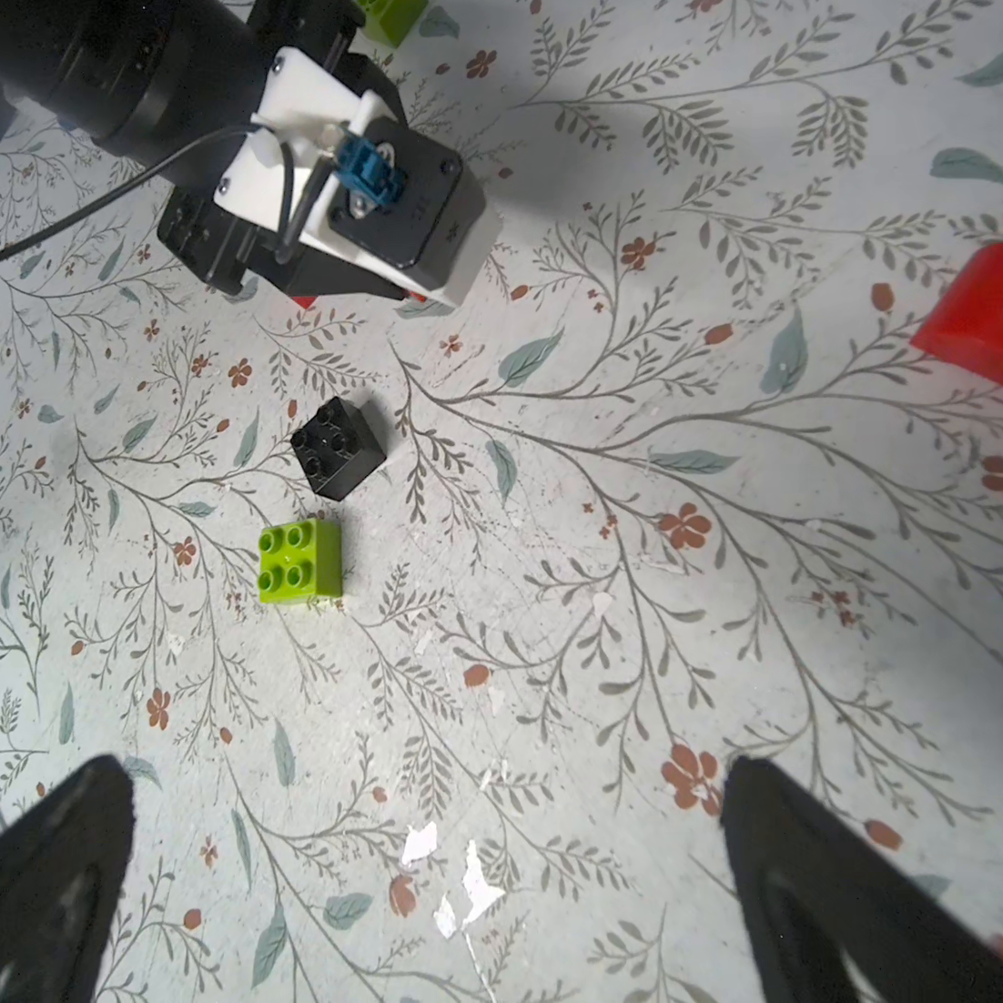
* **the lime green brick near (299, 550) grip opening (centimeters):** 3.7
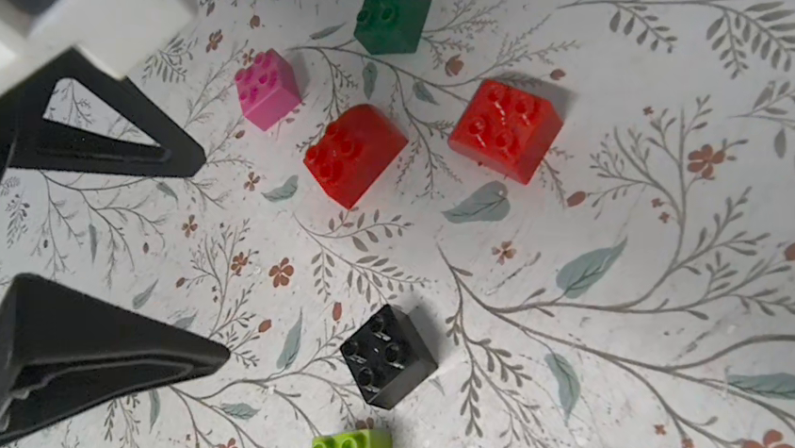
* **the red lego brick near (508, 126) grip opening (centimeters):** 4.2
